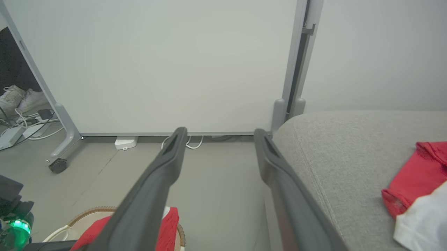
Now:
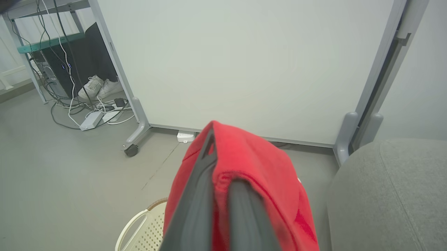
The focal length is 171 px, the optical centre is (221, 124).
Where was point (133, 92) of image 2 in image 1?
[55, 97]
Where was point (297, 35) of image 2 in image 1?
[221, 28]
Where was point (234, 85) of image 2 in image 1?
[169, 81]
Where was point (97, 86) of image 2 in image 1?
[17, 98]
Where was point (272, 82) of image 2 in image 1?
[205, 75]
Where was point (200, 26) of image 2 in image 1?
[123, 19]
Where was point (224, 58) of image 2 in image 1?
[153, 53]
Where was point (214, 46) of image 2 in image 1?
[140, 40]
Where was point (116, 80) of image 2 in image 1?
[40, 89]
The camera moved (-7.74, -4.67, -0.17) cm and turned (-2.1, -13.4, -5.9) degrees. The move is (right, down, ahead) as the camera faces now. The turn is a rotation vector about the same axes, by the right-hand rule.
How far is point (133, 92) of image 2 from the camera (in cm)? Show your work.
Same point in image 1: (55, 97)
Lens distortion: too large to triangulate
Depth ≈ 86.2 cm
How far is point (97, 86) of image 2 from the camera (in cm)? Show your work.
Same point in image 1: (17, 98)
Lens distortion: too large to triangulate
Depth ≈ 146.0 cm
